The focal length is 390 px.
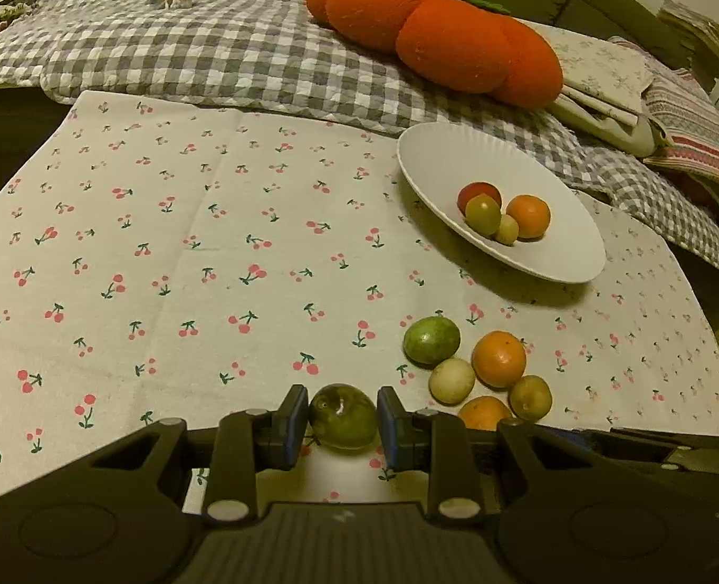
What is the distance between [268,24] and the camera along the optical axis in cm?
37.6

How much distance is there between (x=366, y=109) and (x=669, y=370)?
40.7 centimetres

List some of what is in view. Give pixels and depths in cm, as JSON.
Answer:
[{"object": "grey checked quilt", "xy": [222, 54], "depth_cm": 33.5}, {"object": "dark green fruit", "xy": [342, 415], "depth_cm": 15.4}, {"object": "orange pumpkin-shaped cushion", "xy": [432, 32], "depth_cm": 33.7}]

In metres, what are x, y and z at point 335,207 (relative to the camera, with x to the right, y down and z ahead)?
(-0.018, -0.064, 0.296)

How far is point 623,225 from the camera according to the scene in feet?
1.429

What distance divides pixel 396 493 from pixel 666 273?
1.570 feet

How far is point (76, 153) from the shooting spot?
26.1 centimetres

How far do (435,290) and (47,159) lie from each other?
0.343 metres

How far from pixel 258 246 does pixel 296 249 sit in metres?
0.025

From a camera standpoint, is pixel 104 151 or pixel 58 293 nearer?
pixel 58 293

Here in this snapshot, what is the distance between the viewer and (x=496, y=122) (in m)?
0.425

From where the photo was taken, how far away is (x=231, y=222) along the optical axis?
10.15 inches

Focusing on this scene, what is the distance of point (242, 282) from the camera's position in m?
0.229

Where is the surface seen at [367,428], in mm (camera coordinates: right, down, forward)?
(4, 56, 156)

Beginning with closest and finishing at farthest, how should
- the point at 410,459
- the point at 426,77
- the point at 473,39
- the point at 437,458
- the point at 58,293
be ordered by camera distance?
the point at 437,458
the point at 410,459
the point at 58,293
the point at 473,39
the point at 426,77

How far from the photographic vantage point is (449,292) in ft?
0.879

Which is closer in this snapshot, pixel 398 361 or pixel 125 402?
pixel 125 402

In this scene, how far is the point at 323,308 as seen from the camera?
235 millimetres
